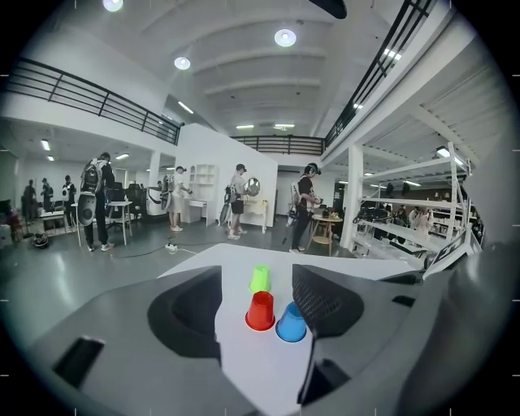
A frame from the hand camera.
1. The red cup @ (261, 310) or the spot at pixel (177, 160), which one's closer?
The red cup @ (261, 310) is the nearer one.
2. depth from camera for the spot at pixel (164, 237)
Close to 2.26 m.
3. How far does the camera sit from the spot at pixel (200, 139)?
Around 3.80 m.
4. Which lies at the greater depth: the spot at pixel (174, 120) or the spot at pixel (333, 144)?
The spot at pixel (174, 120) is more distant.
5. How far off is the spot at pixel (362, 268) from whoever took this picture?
0.44 m or so.
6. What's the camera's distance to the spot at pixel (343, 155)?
I'd estimate 3.06 m.
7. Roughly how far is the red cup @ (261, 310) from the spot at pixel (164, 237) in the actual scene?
My estimate is 2.93 m.
